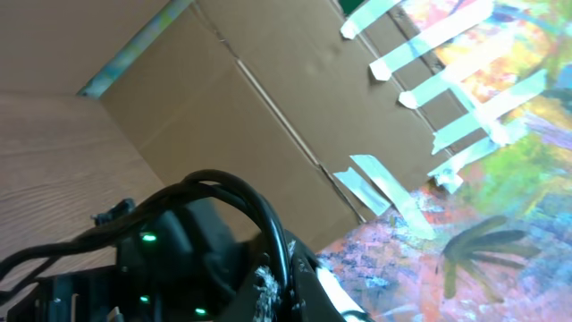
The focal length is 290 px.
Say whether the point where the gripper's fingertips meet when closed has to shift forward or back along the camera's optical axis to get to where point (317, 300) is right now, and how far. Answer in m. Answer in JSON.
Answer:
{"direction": "back", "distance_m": 0.034}

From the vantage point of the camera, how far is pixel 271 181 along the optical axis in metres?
0.86

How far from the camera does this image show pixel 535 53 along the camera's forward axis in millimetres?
730

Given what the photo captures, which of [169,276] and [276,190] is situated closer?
[169,276]

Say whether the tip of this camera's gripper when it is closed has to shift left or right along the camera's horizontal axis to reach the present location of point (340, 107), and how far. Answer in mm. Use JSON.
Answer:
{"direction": "right", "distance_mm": 150}

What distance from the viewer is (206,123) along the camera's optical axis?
2.851 ft

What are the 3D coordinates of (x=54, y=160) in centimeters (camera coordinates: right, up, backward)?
(-53.7, 0.2, -66.5)

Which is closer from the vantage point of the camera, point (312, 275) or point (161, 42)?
point (312, 275)

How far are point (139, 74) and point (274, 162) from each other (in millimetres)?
495

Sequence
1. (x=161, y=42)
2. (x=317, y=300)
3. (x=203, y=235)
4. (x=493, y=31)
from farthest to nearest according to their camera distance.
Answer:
(x=161, y=42) > (x=493, y=31) > (x=203, y=235) > (x=317, y=300)

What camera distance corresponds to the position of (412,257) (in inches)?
34.17

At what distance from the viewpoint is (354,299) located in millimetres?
920

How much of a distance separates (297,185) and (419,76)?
44.8 cm

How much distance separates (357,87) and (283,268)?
0.78 m

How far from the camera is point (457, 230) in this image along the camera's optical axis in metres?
0.84

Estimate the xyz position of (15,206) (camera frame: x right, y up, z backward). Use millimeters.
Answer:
(-509, -84, -539)

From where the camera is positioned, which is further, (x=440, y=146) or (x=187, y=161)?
(x=187, y=161)

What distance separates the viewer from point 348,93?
79.8cm

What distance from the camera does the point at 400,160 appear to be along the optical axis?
81.2 centimetres

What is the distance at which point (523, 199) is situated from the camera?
2.616 feet

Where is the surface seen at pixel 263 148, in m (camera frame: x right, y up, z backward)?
(-0.069, 0.036, -0.850)

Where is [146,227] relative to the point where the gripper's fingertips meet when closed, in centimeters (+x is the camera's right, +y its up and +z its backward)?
(-11.3, -2.0, -13.9)

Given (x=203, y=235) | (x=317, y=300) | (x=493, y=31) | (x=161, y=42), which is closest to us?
(x=317, y=300)

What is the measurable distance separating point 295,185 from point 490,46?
0.63 meters

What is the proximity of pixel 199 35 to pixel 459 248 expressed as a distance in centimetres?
97.6

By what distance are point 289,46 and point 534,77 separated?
642 mm

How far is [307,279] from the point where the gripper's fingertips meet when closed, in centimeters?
2.6
